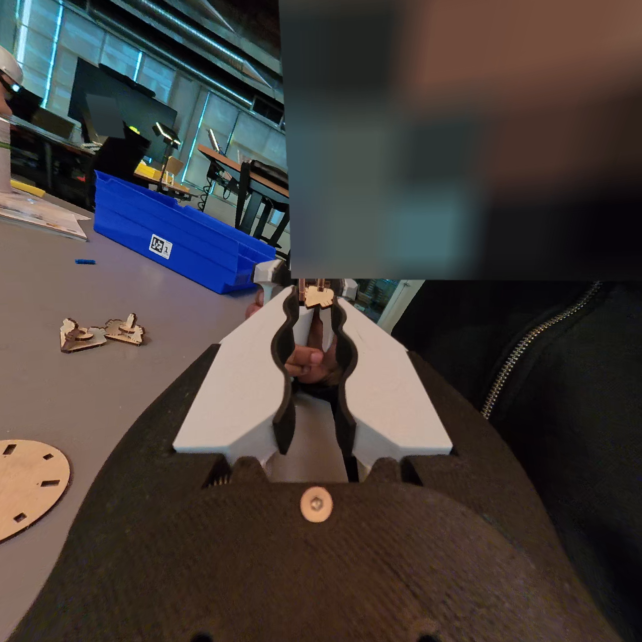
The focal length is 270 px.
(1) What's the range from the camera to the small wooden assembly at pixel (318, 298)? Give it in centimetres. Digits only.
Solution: 14.2
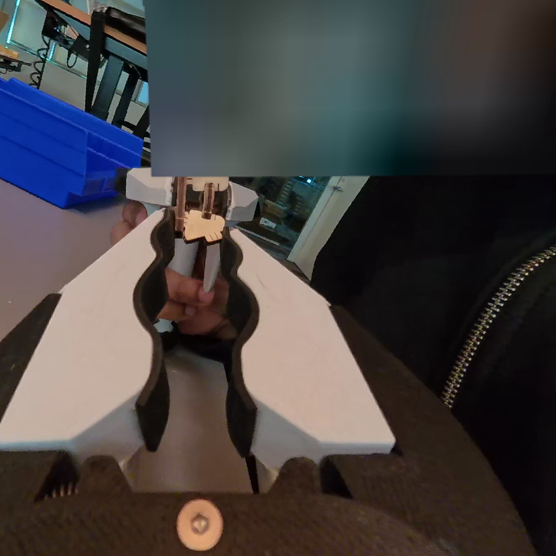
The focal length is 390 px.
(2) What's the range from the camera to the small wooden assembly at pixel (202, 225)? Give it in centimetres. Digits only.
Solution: 13.8
